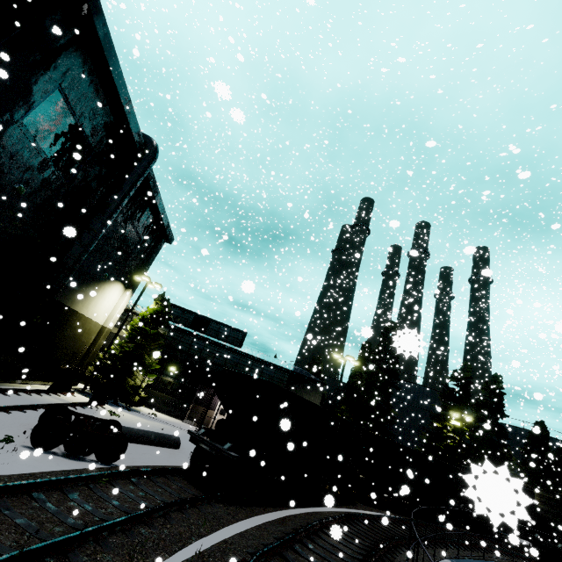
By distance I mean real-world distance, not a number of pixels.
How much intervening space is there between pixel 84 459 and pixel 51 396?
9.17 m

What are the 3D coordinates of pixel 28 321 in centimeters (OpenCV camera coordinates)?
(-1449, 234, 1612)

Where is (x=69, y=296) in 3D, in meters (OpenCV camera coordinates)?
(-14.09, 1.03, 18.75)

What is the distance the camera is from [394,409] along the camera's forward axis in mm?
39125

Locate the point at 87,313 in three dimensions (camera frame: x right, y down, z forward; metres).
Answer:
(-14.84, 2.52, 21.53)

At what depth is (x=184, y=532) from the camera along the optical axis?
720 centimetres

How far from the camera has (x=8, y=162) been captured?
11.7 m

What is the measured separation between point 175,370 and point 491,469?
97.7ft

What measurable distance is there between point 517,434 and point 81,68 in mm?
64301

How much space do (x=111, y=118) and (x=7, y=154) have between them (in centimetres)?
643

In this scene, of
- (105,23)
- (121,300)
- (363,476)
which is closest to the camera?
(105,23)

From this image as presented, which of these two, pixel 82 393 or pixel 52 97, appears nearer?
pixel 52 97

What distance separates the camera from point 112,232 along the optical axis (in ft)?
67.7

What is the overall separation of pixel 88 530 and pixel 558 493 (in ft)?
115

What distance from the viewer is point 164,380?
27.0 metres

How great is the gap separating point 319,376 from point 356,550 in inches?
1420

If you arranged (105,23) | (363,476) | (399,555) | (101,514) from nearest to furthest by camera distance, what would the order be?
(101,514), (399,555), (105,23), (363,476)

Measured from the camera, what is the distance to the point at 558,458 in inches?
1454

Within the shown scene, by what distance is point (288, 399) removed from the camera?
12.7 metres

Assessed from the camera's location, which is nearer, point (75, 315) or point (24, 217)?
point (24, 217)

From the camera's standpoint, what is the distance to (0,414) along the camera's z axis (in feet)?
33.7

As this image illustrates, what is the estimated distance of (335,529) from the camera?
173 inches

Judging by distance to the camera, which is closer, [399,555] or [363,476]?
[399,555]
